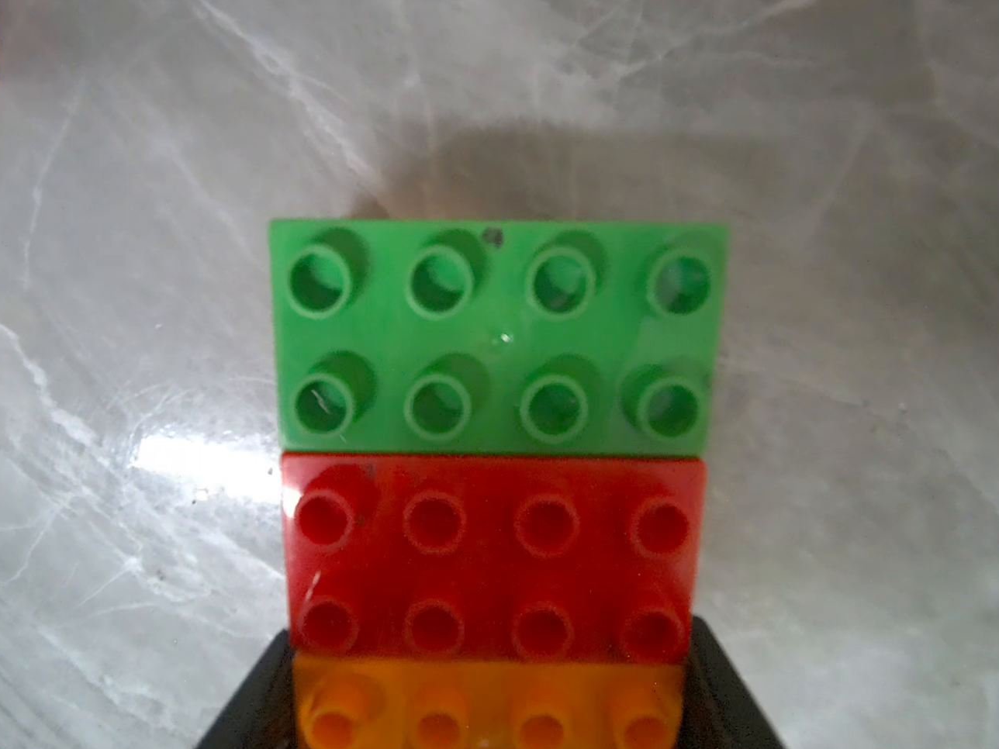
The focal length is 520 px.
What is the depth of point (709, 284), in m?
0.070
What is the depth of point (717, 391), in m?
0.115
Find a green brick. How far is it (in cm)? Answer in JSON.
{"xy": [502, 340], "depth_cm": 7.2}
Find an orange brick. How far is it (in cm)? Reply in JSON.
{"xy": [488, 736], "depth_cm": 8.1}
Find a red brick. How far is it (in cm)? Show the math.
Pixel: (492, 560)
Edges: (285, 556), (697, 562)
Apparent size = √((697 - 285)² + (562 - 556)²) = 412 px
Real size ≈ 6.1 cm
Distance from the camera = focal length · real size / apparent size = 520 · 6.1 / 412 = 7.7 cm
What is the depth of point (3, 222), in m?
0.112
